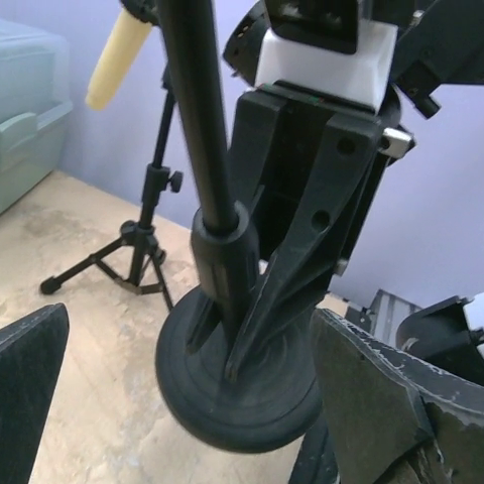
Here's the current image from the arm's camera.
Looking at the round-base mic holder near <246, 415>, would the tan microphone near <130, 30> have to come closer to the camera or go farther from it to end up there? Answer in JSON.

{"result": "closer"}

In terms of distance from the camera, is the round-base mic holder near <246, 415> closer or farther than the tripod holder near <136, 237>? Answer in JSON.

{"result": "closer"}

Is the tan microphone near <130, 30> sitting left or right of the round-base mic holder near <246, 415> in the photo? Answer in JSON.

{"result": "left"}

